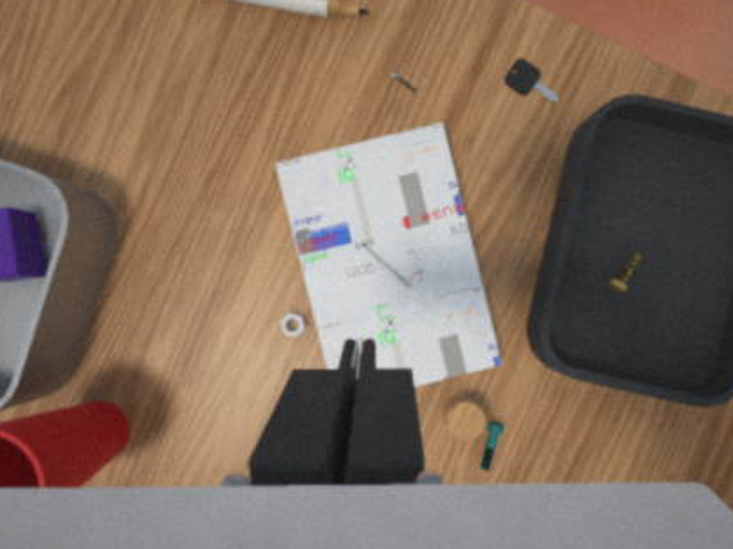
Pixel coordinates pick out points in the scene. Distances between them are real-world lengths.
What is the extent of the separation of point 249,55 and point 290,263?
0.544ft

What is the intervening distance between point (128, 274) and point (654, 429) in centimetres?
43.7

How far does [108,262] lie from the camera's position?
1.141 ft

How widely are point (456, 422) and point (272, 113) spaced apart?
27.7cm

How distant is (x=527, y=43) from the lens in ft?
1.141

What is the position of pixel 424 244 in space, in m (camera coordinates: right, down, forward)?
(0.044, -0.022, 0.323)

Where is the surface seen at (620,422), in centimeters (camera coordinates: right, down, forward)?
(20.5, 12.0, 33.3)

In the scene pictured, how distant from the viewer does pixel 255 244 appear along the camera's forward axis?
1.137 ft

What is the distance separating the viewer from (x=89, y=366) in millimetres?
346

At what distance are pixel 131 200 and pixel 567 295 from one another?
351 mm

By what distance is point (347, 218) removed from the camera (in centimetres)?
32.6

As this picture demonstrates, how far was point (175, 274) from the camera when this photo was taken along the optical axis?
0.347m

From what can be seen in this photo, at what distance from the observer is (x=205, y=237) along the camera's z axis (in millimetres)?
348

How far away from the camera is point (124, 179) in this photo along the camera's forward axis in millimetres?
352
